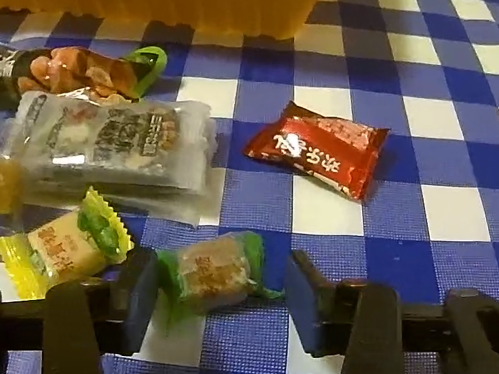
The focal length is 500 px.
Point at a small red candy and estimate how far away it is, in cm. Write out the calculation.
Location: (335, 151)
Opposite edges: (270, 126), (374, 165)
Span in the image = sqrt((374 - 270)^2 + (165 - 126)^2) = 111 px
Physical span ≈ 4.7 cm
Depth = focal length * physical span / span in the image = 500 * 4.7 / 111 = 21.2 cm
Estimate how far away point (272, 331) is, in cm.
15.6
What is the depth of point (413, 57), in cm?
26.0
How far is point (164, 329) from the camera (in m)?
0.156
